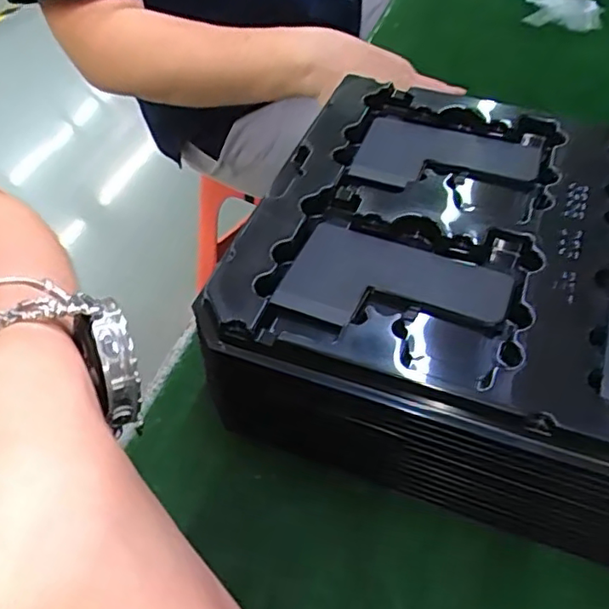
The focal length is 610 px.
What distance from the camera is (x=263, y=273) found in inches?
10.60

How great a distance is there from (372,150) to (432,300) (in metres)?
0.110

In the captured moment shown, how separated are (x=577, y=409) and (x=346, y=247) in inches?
4.86

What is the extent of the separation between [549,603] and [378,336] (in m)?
0.132

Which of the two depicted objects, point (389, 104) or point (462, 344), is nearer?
point (462, 344)

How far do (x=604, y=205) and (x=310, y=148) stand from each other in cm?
15.1

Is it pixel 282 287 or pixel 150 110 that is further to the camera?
pixel 150 110

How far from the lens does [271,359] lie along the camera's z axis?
0.823 ft

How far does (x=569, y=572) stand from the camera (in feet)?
0.859

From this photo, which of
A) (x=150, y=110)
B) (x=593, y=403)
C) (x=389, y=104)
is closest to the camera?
(x=593, y=403)

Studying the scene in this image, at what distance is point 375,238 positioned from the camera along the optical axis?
0.295 metres

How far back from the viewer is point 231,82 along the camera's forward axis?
1.720 feet

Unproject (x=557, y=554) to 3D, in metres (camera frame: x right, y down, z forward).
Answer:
(0.110, 0.109, 0.267)

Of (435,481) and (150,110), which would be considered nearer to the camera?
(435,481)

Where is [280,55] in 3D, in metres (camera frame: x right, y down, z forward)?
(-0.019, -0.195, 0.481)

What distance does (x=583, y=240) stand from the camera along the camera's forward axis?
283 millimetres

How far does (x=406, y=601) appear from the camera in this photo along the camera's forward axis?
0.255 m

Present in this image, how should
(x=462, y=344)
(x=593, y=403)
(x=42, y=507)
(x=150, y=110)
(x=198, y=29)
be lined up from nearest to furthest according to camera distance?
(x=42, y=507), (x=593, y=403), (x=462, y=344), (x=198, y=29), (x=150, y=110)

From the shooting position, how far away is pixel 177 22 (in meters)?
0.525

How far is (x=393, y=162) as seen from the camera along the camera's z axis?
33.2cm

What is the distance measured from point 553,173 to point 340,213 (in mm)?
110

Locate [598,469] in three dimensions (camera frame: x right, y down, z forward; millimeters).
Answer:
(107, 61, 224)

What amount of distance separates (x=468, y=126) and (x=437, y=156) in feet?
0.116
